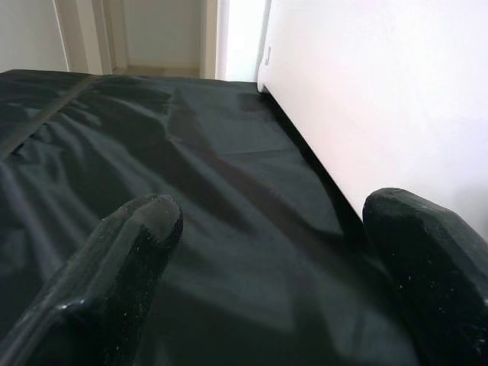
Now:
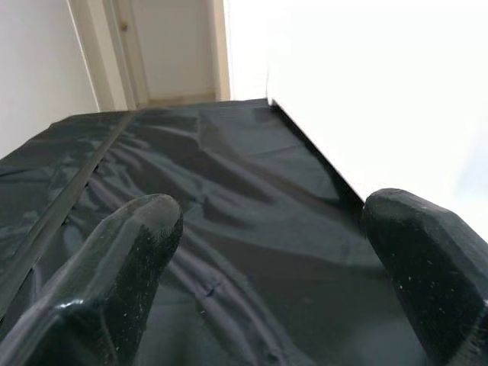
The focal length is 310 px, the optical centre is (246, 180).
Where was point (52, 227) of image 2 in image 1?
out of view
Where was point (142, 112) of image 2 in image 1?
[106, 79]
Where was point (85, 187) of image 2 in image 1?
out of view
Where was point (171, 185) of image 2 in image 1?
[117, 187]
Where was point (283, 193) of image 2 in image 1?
[268, 219]
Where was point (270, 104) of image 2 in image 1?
[260, 90]
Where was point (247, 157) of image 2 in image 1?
[225, 156]
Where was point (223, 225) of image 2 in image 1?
[177, 266]
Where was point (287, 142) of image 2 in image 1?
[277, 143]
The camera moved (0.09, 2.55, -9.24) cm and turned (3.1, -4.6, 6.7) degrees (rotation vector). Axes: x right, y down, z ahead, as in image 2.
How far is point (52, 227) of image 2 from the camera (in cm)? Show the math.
Same point in image 1: out of view, so can't triangulate
Depth by eye ≈ 30.1 cm
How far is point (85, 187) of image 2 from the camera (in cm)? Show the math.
Same point in image 1: out of view, so can't triangulate
Depth by eye ≈ 37.2 cm
